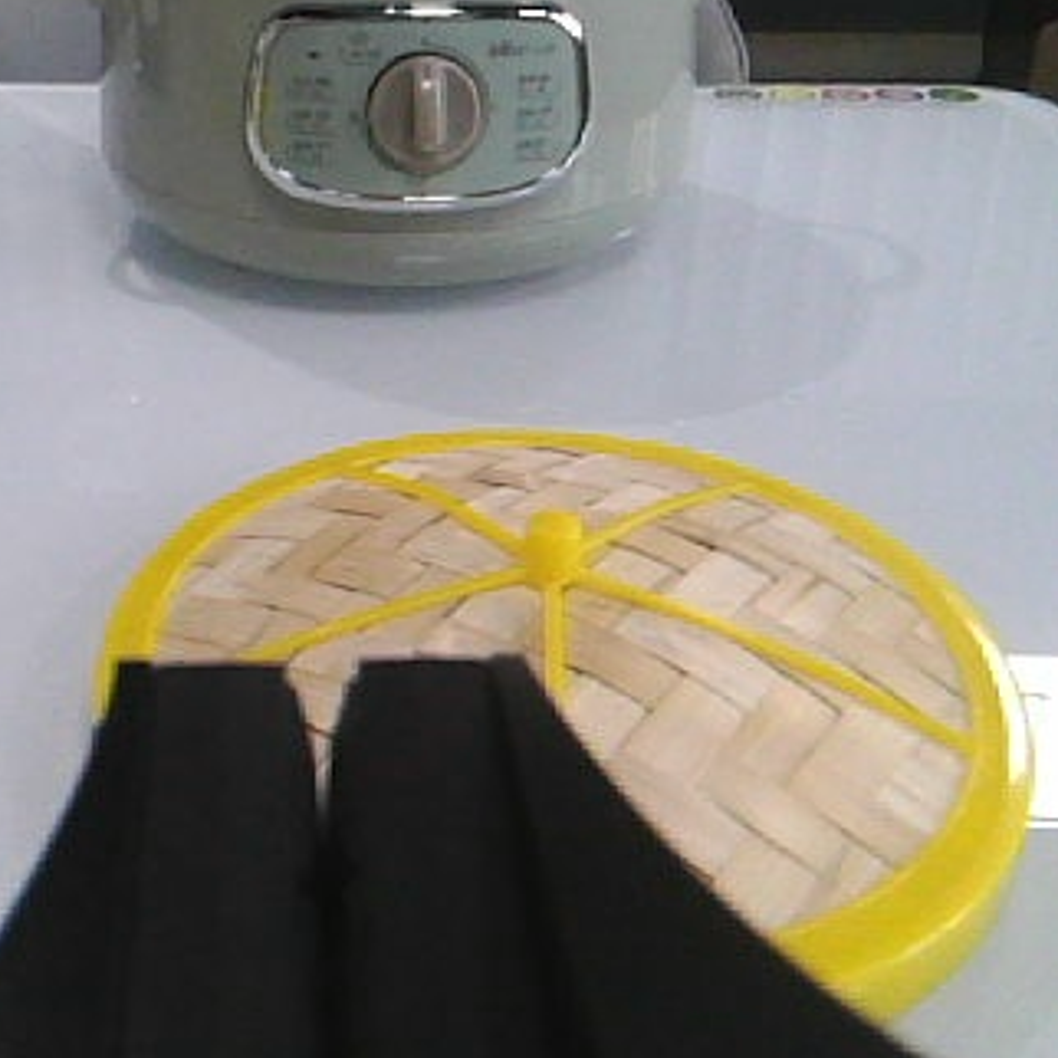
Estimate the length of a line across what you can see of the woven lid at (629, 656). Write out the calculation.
True size ≈ 21.1 cm
Edges: (254, 485), (1019, 834)
Size in pixels = sqrt((1019 - 254)^2 + (834 - 485)^2) = 841 px
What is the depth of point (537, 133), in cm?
56.8
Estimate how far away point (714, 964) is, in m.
0.08
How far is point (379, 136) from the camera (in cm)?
55.9
